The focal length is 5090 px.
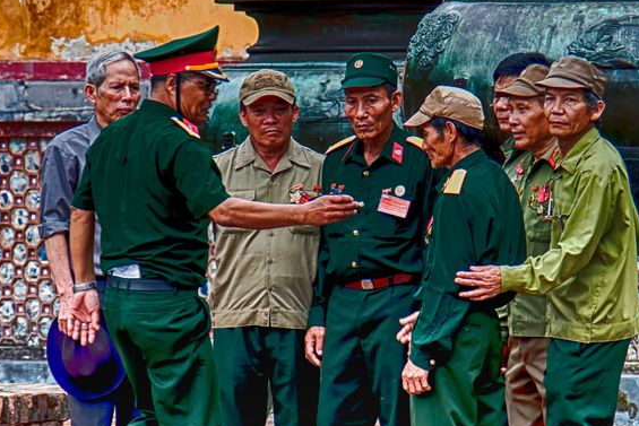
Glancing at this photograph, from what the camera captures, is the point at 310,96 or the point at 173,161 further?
the point at 310,96

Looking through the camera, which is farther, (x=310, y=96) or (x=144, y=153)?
(x=310, y=96)

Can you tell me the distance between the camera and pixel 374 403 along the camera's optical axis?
18055 millimetres

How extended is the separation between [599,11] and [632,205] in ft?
4.36

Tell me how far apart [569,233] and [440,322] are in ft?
1.83

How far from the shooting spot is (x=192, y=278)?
55.3ft

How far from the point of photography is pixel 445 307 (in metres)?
16.1

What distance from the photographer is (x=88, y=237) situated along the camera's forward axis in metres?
17.5

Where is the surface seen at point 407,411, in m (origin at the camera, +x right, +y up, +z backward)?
(0.31, -0.69, -17.74)

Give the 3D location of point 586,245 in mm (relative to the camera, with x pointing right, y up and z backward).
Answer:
(855, -105, -16290)

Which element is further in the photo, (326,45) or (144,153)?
(326,45)

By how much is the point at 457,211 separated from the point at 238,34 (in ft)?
49.8

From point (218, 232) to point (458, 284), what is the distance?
2.76m

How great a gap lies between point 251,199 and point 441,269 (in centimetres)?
245

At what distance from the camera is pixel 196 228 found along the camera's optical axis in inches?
670

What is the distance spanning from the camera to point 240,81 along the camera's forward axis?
24.8 m

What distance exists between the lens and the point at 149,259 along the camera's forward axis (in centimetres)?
1676

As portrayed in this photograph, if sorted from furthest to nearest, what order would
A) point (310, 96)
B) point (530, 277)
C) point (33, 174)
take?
1. point (33, 174)
2. point (310, 96)
3. point (530, 277)

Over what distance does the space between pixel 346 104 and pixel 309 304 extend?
0.86 m

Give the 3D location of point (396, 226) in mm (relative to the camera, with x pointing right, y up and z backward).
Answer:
(269, -47, -17767)

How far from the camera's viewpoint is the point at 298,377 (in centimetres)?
1839

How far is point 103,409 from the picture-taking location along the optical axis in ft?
59.9

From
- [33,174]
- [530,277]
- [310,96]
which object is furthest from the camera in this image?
[33,174]
